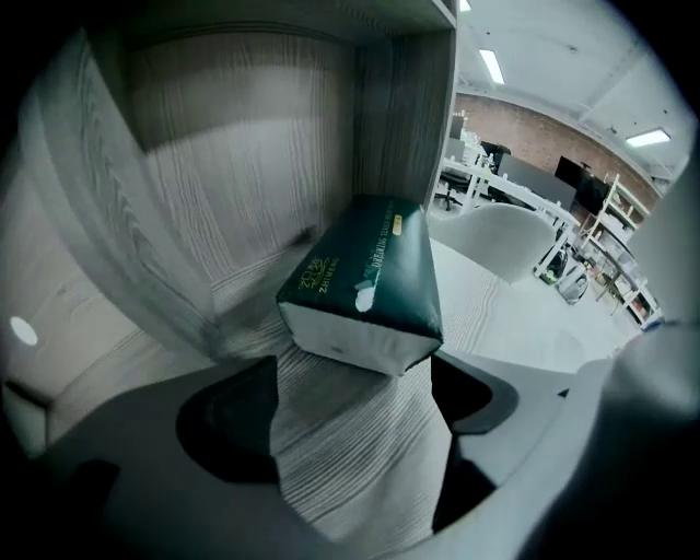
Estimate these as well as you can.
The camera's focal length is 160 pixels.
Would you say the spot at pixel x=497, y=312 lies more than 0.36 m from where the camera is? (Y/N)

N

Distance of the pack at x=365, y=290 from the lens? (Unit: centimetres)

8.9 cm

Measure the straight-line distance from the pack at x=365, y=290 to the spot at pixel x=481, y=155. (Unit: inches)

98.5 in

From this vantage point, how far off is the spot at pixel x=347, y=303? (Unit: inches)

3.3 in

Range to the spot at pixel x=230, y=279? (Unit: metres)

0.191 m

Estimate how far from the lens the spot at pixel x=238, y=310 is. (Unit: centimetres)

16.1 cm

